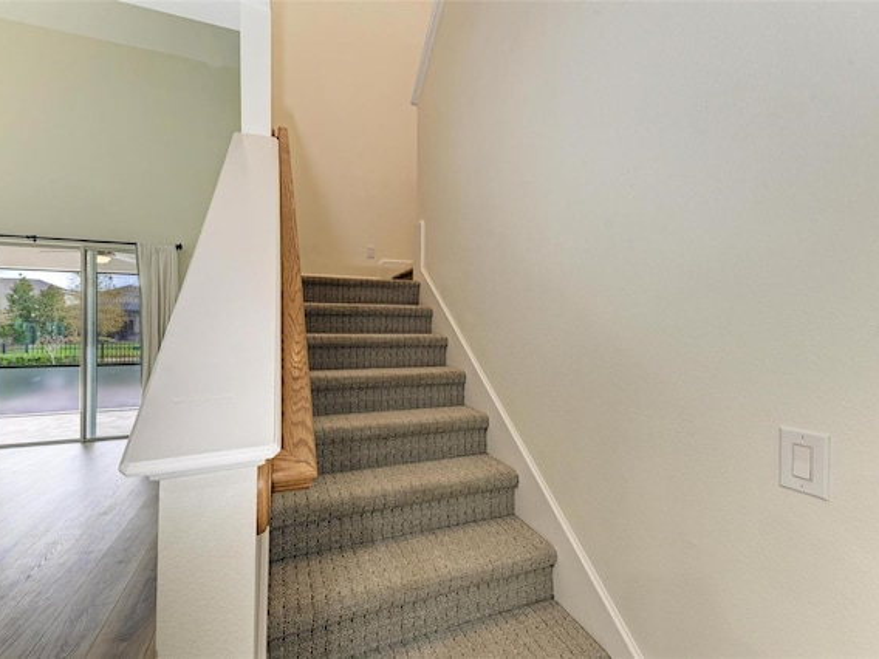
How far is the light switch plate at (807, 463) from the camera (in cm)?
76.8
